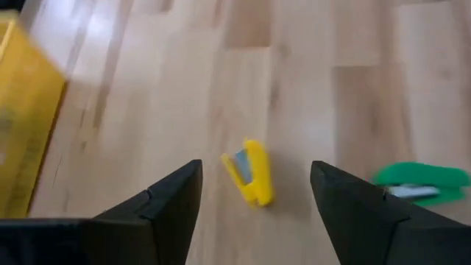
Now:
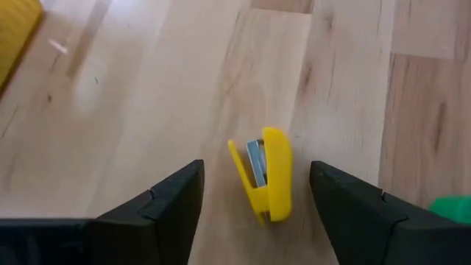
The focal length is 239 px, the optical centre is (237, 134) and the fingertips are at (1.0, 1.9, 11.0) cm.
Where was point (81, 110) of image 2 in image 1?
[108, 149]
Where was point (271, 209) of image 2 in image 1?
[259, 198]
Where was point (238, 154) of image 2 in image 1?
[231, 162]
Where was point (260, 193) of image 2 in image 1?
[249, 188]
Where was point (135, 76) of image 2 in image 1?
[145, 117]
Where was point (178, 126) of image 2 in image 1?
[183, 149]
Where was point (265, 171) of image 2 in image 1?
[250, 172]
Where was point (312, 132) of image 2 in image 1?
[283, 138]
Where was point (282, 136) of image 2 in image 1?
[260, 145]
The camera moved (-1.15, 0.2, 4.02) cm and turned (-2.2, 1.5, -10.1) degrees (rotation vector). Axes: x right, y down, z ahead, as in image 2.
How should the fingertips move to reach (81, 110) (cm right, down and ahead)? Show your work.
In image 1: (108, 149)
Lens distortion: small
Without the rotation = (108, 149) rotated by (2.2, -1.5, 10.1) degrees = (100, 116)
Disparity in x = 100 - 81 = 19 px
Pixels from centre = 100 - 237 = -137 px
Depth = (focal length * move right - pixels from centre * move ahead) / disparity = (239 * (-1.15) - (-137) * 4.02) / 19 = (-274.85 - (-550.74)) / 19 = 275.89 / 19 = 14.5 cm
Right of the camera = (x - centre x) * depth / focal length = (81 - 237) * 14.5 / 239 = -9.5 cm
Down from the camera = (y - centre y) * depth / focal length = (110 - 134) * 14.5 / 239 = -1.5 cm
From the fingertips = (right, down, depth) - fingertips = (-9.5, -1.5, 14.5) - (1.0, 1.9, 11.0) = (-10.5, -3.4, 3.5) cm
Would closing now pinch that exact spot? no
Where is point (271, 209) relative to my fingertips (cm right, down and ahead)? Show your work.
In image 1: (259, 198)
Lens distortion: small
Without the rotation = (259, 198) rotated by (2.2, -1.5, 10.1) degrees = (242, 190)
Disparity in x = 242 - 271 = -29 px
Pixels from centre = 242 - 237 = 5 px
Depth = (focal length * move right - pixels from centre * move ahead) / disparity = (239 * (-1.15) - 5 * 4.02) / (-29) = (-274.85 - 20.1) / (-29) = -294.95 / (-29) = 10.2 cm
Right of the camera = (x - centre x) * depth / focal length = (271 - 237) * 10.2 / 239 = 1.5 cm
Down from the camera = (y - centre y) * depth / focal length = (209 - 134) * 10.2 / 239 = 3.2 cm
From the fingertips = (right, down, depth) - fingertips = (1.5, 3.2, 10.2) - (1.0, 1.9, 11.0) = (0.5, 1.3, -0.8) cm
Would closing now pinch that exact spot? yes
